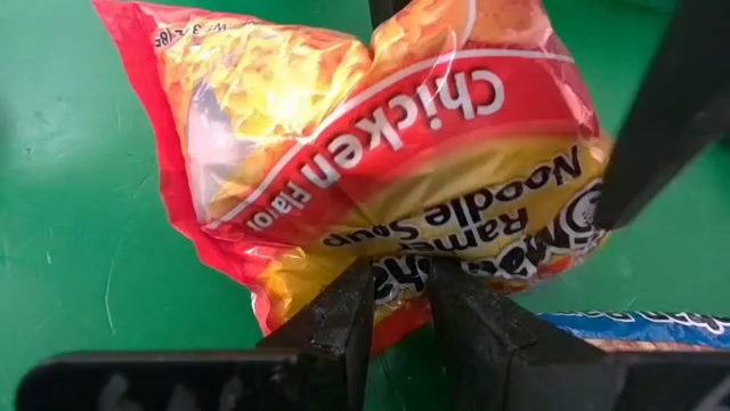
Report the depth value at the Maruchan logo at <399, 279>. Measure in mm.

about 98 mm

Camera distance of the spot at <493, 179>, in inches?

about 3.0 in

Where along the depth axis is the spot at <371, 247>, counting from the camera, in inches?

about 3.7 in

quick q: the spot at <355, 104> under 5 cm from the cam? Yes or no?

no

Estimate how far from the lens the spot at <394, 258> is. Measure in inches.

about 3.8 in

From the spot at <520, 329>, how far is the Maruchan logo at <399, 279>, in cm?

about 3.9 cm

